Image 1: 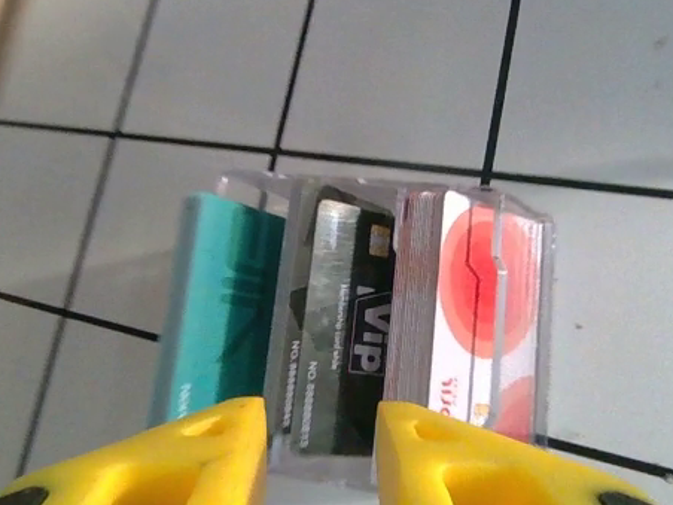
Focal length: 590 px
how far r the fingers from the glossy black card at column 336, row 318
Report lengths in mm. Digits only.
108
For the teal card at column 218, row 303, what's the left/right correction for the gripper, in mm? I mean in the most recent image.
34 to the left
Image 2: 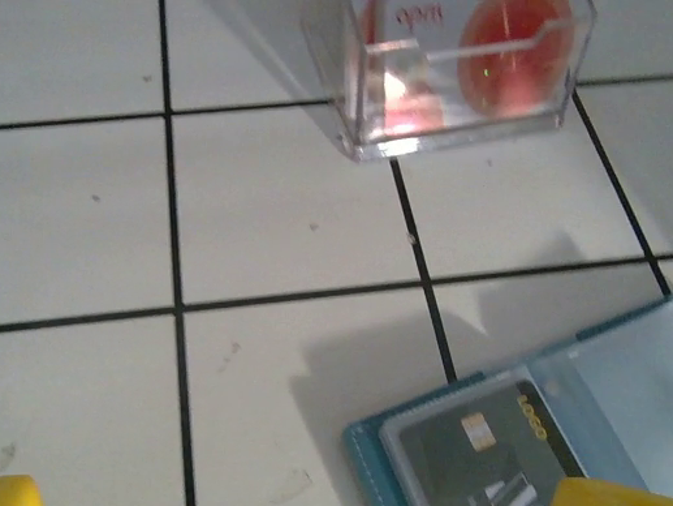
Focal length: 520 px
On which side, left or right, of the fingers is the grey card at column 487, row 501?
right
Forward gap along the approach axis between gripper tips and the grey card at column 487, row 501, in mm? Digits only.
54
